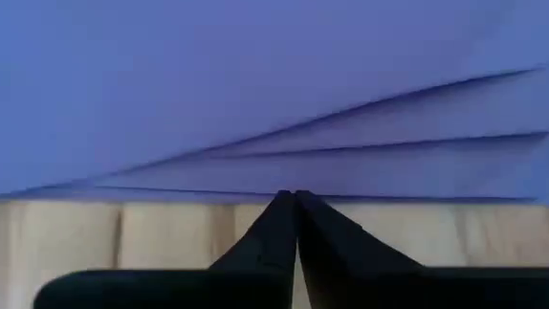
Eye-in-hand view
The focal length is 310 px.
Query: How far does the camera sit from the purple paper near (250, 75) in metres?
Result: 0.121
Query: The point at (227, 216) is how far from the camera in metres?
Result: 0.107
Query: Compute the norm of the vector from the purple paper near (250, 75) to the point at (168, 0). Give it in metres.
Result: 0.048
